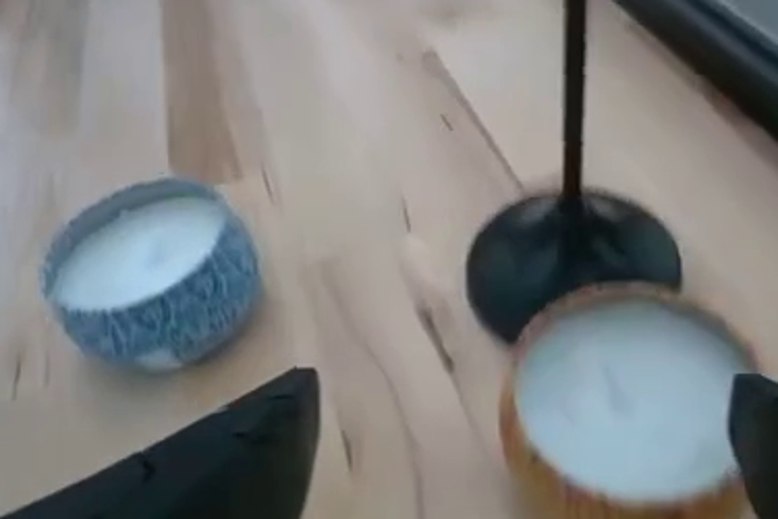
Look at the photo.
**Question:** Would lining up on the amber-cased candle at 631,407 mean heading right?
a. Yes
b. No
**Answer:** a. Yes

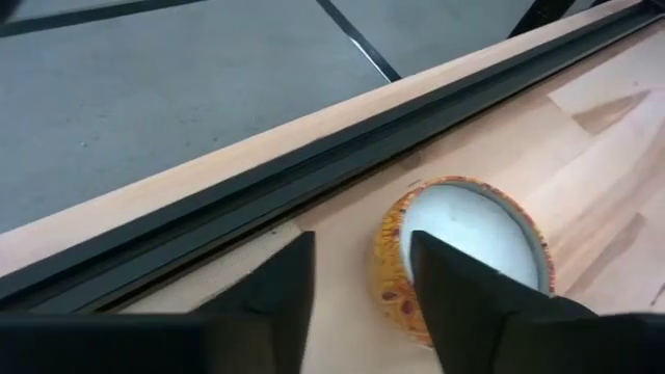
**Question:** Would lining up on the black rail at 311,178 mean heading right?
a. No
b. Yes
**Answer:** a. No

